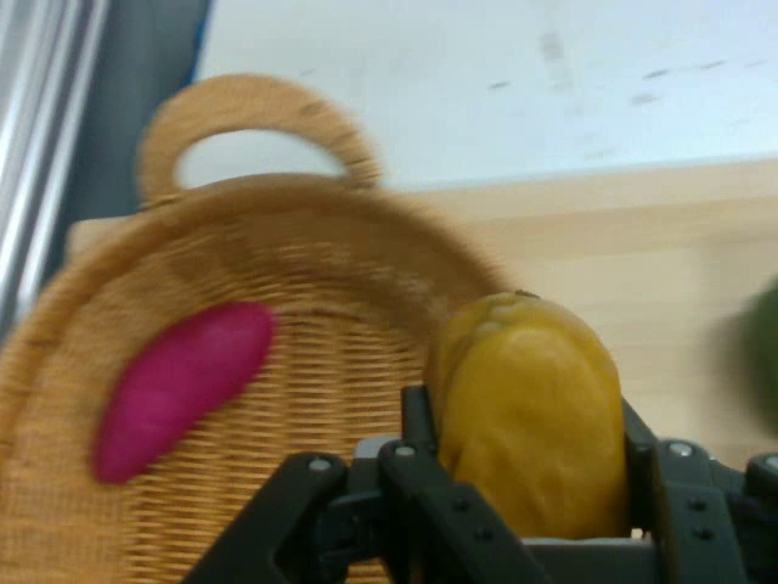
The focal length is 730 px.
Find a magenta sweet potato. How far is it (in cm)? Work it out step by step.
Pixel: (203, 359)
Endpoints: (95, 449), (265, 309)
Size in pixels = √((265 − 95)² + (449 − 309)²) = 220 px
Physical size ≈ 10.4 cm
Depth = focal length × physical size / size in pixels = 730 × 10.4 / 220 = 34.5 cm
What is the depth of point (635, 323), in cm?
37.3
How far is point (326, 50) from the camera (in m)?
0.452
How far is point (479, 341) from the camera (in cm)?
15.3
